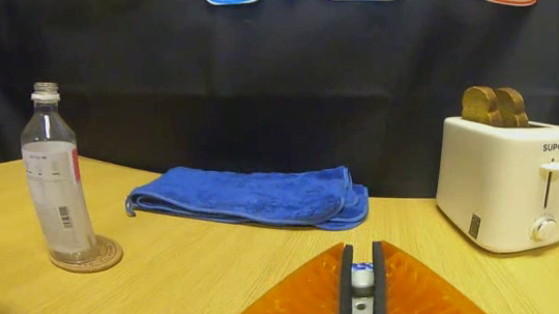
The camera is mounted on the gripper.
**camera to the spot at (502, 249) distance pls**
291 mm

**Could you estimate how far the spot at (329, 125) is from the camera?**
522 mm

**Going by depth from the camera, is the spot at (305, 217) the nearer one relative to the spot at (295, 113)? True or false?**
true

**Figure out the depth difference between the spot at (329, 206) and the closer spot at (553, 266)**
178 mm

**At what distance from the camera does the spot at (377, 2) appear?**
453 mm

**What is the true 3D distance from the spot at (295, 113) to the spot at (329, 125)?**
59 mm

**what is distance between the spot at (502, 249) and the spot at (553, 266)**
67 mm

